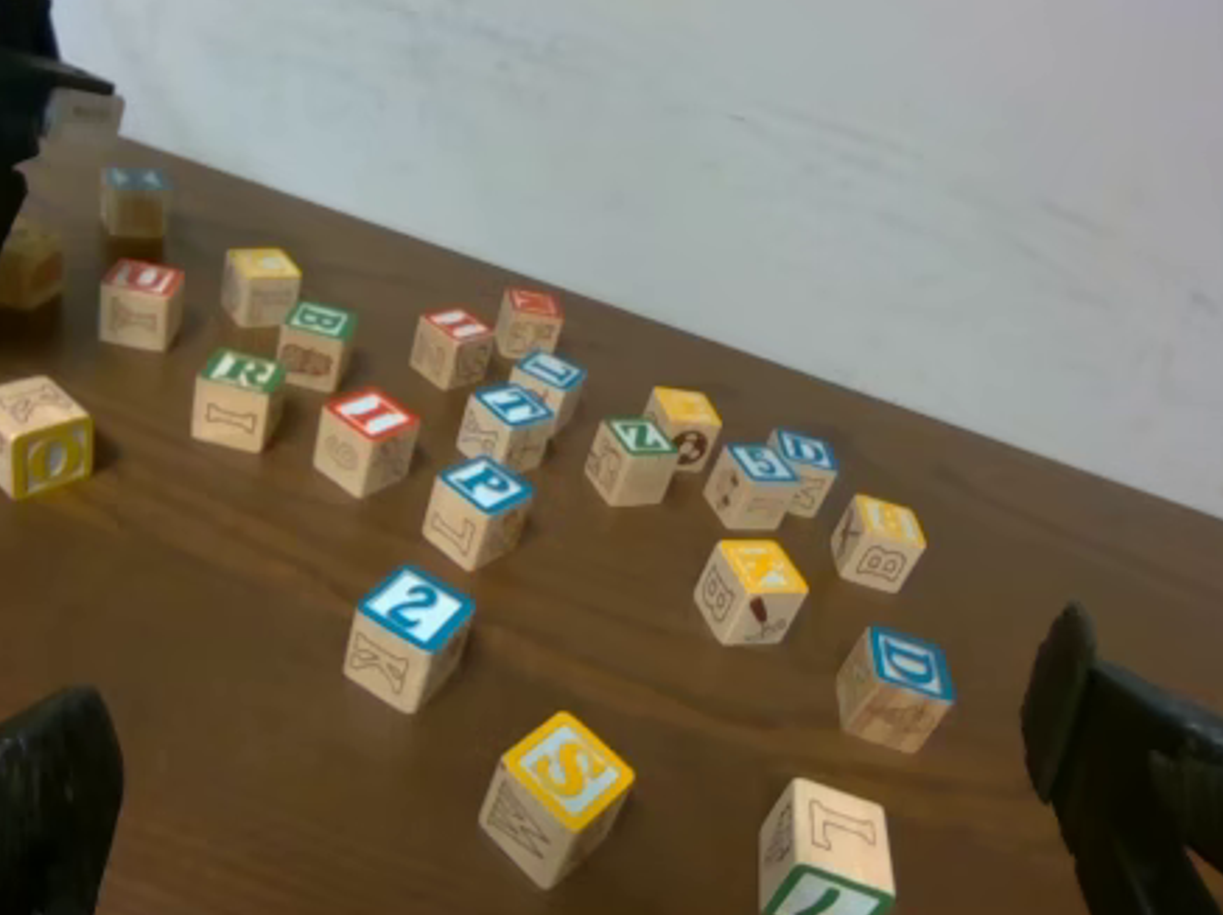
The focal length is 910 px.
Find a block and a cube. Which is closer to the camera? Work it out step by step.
Block: at (561, 779), depth ≈ 25.3 cm
Cube: at (26, 421), depth ≈ 31.5 cm
Compare the depths: 25.3 < 31.5
Closer: block
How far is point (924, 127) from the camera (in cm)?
52.5
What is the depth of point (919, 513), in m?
0.50
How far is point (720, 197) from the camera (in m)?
0.57
